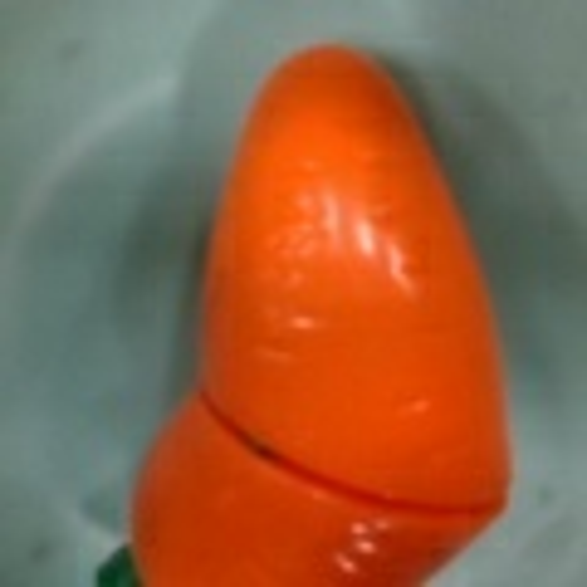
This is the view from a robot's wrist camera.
<question>what depth is the spot at pixel (369, 61) at</question>
<answer>0.079 metres</answer>
<question>Give the depth of the spot at pixel (388, 413) relative to the camera.</question>
<answer>0.070 metres</answer>
<question>Does the gap between the lens and the spot at pixel (212, 359) exceed 0.034 metres?</question>
<answer>Yep</answer>
<question>Looking at this photo, what's the depth of the spot at pixel (242, 501)?</question>
<answer>0.074 metres</answer>
<question>Say which is nearer to the lens: the spot at pixel (36, 560) or the spot at pixel (335, 203).</question>
<answer>The spot at pixel (335, 203)</answer>
<question>Give me the range from the camera to the spot at pixel (149, 300).</question>
<answer>0.100 metres</answer>
<question>Roughly how far is the spot at pixel (388, 413) from the spot at pixel (149, 300) in the actual scene?</question>
<answer>0.043 metres</answer>
